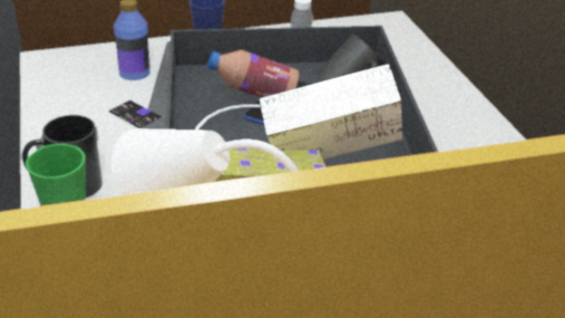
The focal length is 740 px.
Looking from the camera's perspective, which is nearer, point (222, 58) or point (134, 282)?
point (134, 282)

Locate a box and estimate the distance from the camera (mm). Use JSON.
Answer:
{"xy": [335, 115], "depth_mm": 1027}

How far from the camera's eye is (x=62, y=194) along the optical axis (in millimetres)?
996

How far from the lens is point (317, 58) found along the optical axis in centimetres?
146.7

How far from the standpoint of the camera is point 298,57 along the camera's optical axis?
4.795ft

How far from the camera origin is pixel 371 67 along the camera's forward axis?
50.18 inches

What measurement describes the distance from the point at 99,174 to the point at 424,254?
0.655 metres

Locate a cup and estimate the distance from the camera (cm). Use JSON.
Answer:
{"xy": [207, 11], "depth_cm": 143.4}

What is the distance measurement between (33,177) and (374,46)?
744mm

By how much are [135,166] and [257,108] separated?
2.027 ft

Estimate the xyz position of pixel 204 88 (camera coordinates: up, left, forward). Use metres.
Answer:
(0.130, 0.144, 1.377)

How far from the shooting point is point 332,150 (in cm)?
109.4

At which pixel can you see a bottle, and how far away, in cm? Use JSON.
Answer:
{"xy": [132, 42], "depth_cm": 135.6}

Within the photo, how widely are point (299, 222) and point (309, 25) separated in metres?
0.961

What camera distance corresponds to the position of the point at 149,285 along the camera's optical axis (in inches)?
20.95

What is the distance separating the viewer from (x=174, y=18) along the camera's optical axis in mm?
1752

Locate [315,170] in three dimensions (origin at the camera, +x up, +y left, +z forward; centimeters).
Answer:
(-0.8, -2.4, 53.7)

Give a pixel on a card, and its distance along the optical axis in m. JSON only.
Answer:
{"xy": [134, 114], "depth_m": 1.301}

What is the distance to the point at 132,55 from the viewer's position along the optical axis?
1.370 m

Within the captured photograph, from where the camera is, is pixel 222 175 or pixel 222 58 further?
pixel 222 58
